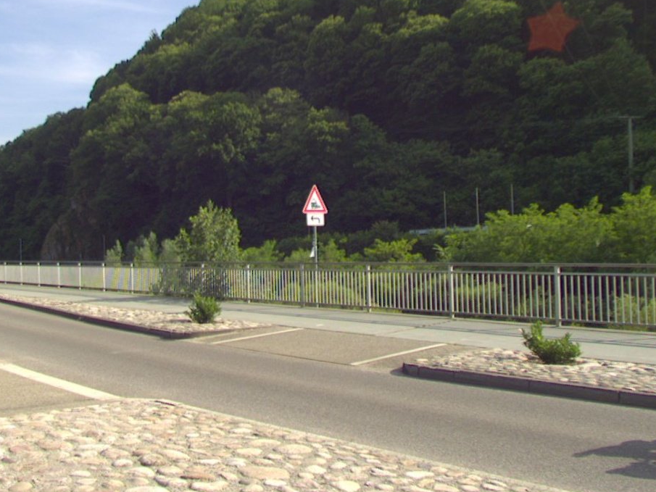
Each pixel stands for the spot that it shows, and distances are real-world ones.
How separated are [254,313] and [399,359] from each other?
830cm

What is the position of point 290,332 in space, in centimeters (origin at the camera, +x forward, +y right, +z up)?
(1537, -83, -177)

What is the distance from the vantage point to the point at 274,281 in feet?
67.8

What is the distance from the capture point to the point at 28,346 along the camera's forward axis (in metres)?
12.9

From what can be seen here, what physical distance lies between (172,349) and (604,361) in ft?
22.9

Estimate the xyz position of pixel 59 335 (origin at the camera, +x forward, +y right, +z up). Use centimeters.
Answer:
(1503, -580, -190)

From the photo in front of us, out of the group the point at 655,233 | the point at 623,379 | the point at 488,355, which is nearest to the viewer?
the point at 623,379

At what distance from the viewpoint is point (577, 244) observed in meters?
52.8

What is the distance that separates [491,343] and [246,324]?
6028 millimetres

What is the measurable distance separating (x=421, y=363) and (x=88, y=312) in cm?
1238

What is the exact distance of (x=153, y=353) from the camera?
12.3m

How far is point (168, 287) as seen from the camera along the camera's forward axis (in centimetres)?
2486

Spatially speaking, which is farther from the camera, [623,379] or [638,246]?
[638,246]

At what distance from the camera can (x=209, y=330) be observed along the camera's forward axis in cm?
1522

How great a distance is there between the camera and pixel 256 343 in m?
13.9

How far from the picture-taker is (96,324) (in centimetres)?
1736

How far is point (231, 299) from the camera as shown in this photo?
74.6 feet

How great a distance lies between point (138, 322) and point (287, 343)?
5.04 meters

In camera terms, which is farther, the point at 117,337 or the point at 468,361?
the point at 117,337

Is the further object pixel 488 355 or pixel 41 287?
pixel 41 287

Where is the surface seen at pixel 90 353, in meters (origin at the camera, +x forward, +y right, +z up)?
(12.09, -4.11, -1.81)

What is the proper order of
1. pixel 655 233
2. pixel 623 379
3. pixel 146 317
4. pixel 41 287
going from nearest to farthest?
pixel 623 379, pixel 146 317, pixel 41 287, pixel 655 233

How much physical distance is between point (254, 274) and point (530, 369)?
12.4 m
